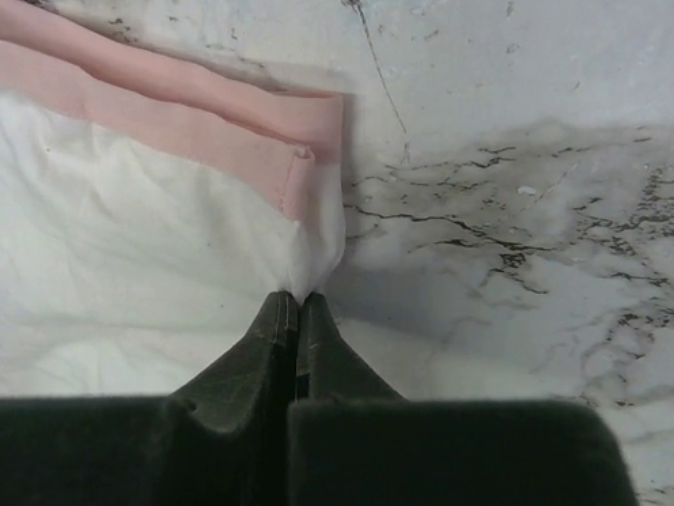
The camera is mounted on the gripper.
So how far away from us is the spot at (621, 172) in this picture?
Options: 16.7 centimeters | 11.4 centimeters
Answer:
11.4 centimeters
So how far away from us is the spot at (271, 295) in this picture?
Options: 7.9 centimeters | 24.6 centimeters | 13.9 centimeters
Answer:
13.9 centimeters
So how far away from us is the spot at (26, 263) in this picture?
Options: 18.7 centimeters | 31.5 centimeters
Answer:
18.7 centimeters
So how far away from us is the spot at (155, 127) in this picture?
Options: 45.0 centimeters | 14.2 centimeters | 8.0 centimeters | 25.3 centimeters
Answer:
14.2 centimeters
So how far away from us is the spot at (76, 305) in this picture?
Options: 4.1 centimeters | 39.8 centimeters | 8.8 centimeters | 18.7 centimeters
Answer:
18.7 centimeters
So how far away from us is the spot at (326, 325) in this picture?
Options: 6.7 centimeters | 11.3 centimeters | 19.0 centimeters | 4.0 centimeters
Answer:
11.3 centimeters
